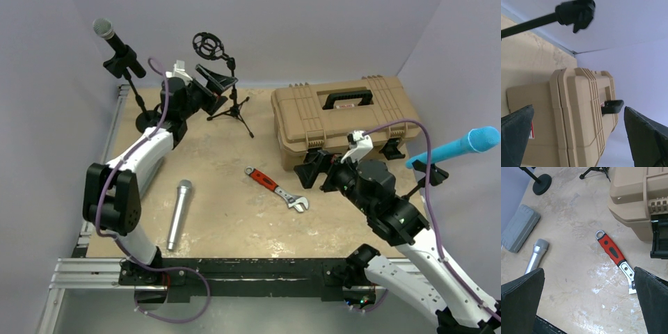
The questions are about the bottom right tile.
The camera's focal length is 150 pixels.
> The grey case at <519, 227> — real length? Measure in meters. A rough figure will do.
0.20
